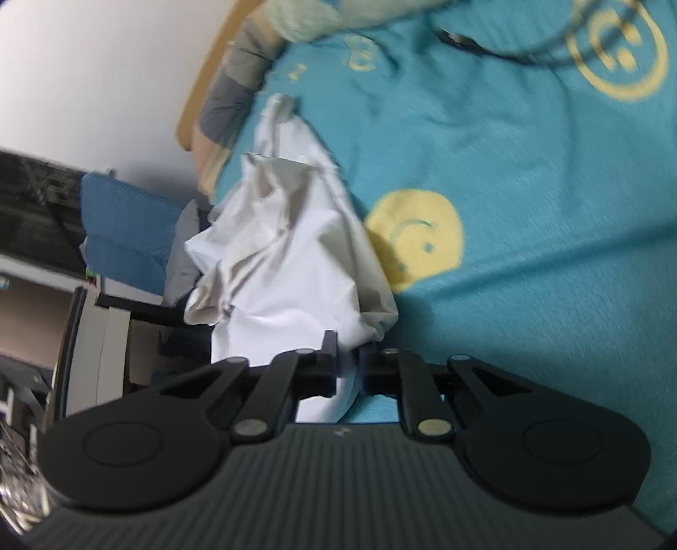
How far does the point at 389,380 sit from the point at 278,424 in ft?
0.145

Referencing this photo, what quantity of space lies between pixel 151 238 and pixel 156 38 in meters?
0.859

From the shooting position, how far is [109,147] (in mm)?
1026

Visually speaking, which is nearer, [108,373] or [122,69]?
[108,373]

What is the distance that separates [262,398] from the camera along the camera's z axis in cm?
6.7

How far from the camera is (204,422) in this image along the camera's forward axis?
55 mm

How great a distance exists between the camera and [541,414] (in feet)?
0.176

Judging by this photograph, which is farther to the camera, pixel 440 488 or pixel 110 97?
pixel 110 97

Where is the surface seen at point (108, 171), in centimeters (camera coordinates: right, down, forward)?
(-105.5, -41.2, 107.3)

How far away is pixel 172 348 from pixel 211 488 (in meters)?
1.539

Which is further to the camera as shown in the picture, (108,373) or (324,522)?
(108,373)

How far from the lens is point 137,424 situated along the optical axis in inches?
1.92

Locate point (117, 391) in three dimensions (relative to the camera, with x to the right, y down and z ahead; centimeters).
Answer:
(-58.3, 32.8, 60.2)

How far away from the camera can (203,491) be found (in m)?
0.037

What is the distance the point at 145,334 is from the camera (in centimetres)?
112.7

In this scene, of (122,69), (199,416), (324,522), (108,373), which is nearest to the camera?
(324,522)

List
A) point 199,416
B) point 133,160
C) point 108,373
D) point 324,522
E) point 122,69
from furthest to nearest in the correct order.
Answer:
point 133,160 → point 122,69 → point 108,373 → point 199,416 → point 324,522

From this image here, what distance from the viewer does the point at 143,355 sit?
3.470 feet

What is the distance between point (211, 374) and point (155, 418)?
2.8cm

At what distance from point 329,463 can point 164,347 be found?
1532 mm

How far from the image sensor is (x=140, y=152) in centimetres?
109.1

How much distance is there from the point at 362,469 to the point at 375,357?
0.058 m

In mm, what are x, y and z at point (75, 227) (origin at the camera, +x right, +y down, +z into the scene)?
(-1537, -204, 1294)
